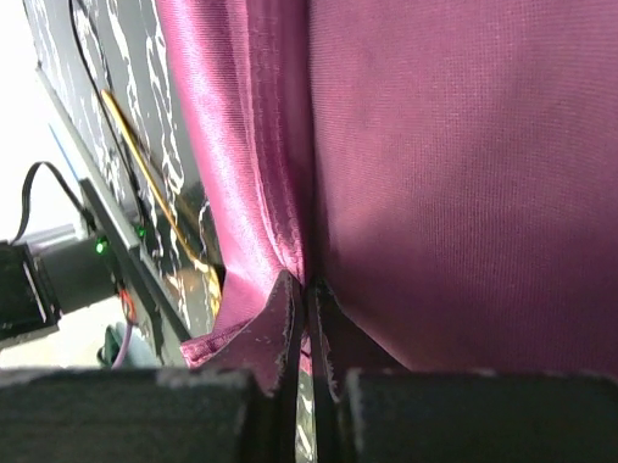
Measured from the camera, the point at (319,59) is 11.3 cm away.
